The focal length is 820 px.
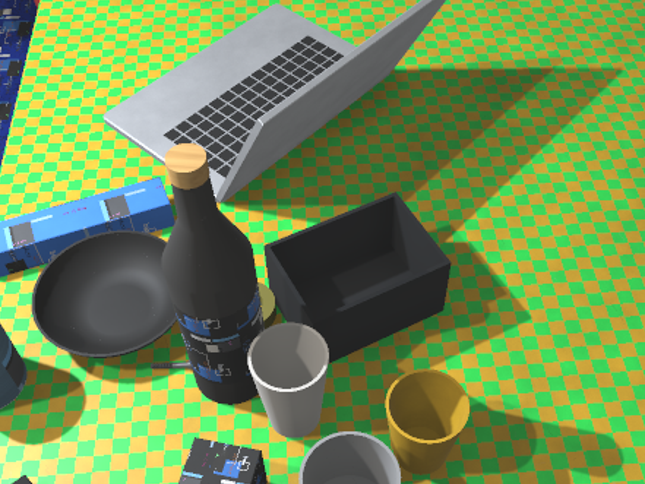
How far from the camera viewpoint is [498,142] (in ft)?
3.388

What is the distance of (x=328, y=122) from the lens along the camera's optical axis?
1.063 m

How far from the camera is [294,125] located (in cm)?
91.5

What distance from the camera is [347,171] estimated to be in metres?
1.006

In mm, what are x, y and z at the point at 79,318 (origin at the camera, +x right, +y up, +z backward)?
(-255, -80, -873)

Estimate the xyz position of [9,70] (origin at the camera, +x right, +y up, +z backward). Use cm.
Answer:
(-83.5, 45.5, -226.2)

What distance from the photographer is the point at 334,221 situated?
84.7cm

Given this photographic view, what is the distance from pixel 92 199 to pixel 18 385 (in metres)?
0.228

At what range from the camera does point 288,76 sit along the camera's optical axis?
1.101 m

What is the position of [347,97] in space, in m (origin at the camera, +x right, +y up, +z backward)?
(0.031, 0.178, -1.024)

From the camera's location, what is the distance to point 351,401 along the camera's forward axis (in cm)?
80.6

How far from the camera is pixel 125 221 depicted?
923mm

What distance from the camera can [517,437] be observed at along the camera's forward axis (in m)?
0.775
